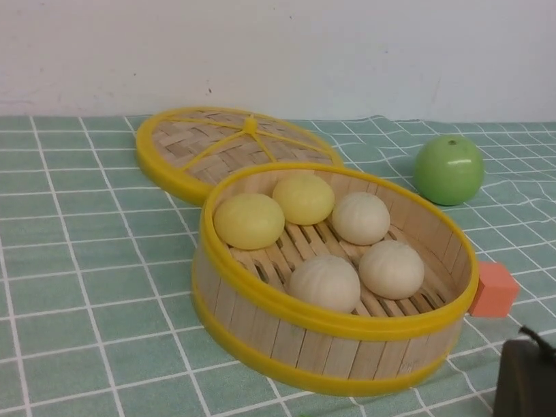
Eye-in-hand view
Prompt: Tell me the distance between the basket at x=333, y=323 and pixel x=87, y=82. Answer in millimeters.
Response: 440 millimeters

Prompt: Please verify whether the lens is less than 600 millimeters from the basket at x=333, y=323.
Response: yes

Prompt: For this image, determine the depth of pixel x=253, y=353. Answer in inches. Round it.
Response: 16 inches

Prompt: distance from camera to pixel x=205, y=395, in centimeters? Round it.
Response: 39 centimeters

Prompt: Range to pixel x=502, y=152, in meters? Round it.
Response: 0.90 meters

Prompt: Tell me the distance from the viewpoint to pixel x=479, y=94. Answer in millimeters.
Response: 927 millimeters

